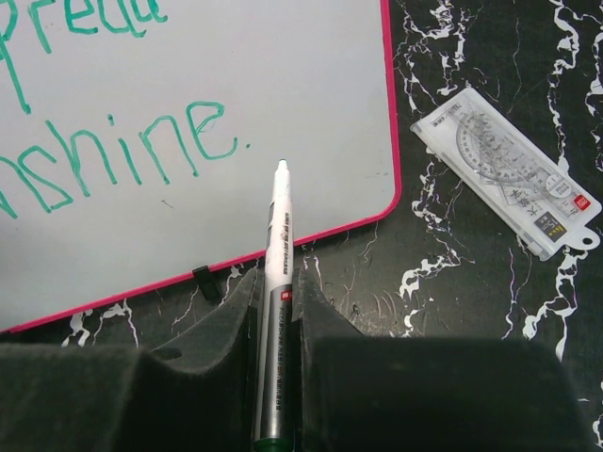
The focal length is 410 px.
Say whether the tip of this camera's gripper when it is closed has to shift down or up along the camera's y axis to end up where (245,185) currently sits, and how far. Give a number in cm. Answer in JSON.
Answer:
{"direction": "up", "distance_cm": 5.0}

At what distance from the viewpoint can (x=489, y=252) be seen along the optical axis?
1.193ft

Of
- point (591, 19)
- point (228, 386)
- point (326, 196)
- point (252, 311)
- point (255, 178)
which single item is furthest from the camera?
point (591, 19)

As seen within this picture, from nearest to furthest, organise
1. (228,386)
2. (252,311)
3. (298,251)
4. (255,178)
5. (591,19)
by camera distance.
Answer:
(228,386) → (252,311) → (255,178) → (298,251) → (591,19)

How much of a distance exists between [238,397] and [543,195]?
387 millimetres

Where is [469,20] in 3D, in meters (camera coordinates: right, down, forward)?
(0.189, -0.232, 0.460)

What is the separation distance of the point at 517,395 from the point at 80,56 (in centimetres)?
28.0

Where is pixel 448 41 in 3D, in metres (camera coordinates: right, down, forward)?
(0.162, -0.203, 0.450)

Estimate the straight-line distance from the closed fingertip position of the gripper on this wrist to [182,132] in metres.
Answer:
0.17

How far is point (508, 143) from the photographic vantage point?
1.305 ft

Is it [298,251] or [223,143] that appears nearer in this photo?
[223,143]

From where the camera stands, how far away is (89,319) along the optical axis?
1.153 ft

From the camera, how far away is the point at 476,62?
439mm

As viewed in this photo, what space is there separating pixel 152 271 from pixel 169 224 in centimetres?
4.5

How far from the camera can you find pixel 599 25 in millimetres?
453

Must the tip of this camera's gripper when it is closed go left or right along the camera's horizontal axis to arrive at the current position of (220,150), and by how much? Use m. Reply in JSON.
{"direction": "left", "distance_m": 0.050}

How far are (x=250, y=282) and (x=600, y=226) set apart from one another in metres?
0.38

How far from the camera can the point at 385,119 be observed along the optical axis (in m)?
0.31

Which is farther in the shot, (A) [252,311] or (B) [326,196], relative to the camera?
(B) [326,196]

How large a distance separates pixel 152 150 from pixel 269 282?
18.5 cm

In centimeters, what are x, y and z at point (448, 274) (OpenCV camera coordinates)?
(12.8, 4.3, 35.8)

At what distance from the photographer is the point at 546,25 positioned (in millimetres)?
455

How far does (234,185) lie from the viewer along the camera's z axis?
12.04 inches

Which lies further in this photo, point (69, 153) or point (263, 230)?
point (263, 230)

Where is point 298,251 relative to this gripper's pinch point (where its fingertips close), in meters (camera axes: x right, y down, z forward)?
(0.005, 0.004, 0.219)

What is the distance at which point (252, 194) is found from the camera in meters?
0.31

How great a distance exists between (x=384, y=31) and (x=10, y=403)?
0.30m
